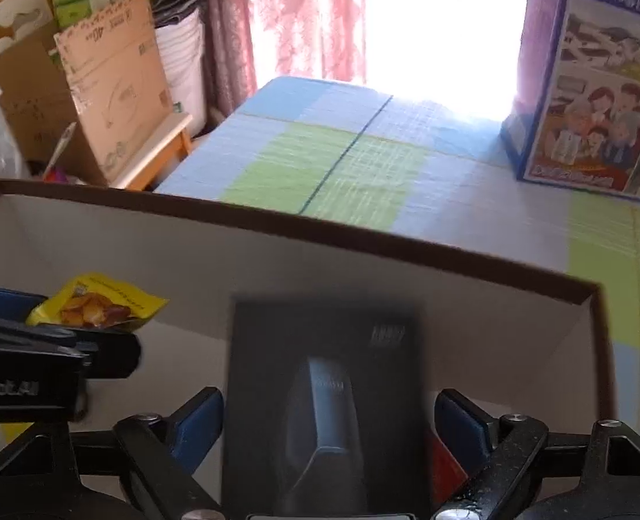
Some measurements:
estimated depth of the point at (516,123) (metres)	0.366
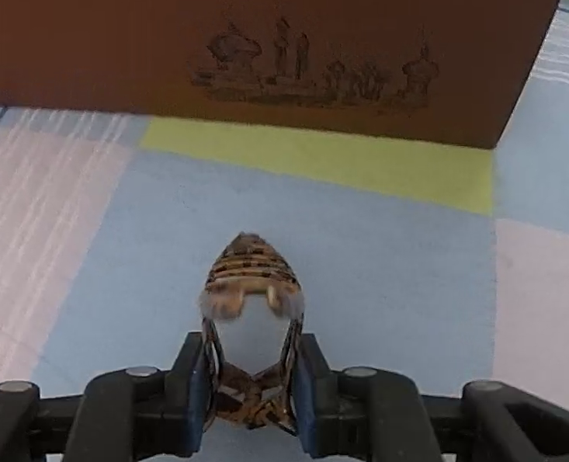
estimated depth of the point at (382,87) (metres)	0.215
